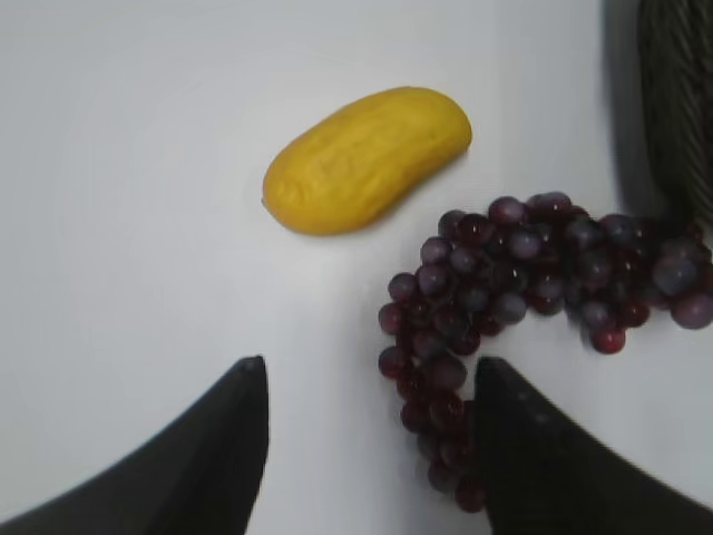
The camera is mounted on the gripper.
(1) Depth of the basket from the viewer?
[1] 57 cm [2] 13 cm [3] 27 cm [4] 122 cm
Solution: 3
(2) Let me know the length of the pale yellow squash-like fruit.
[1] 24 cm [2] 51 cm [3] 12 cm
Solution: 3
(3) width of the pale yellow squash-like fruit?
[1] 6 cm [2] 10 cm
Solution: 1
(4) Estimate the distance from the camera to the pale yellow squash-like fruit.
[1] 29 cm [2] 55 cm
Solution: 1
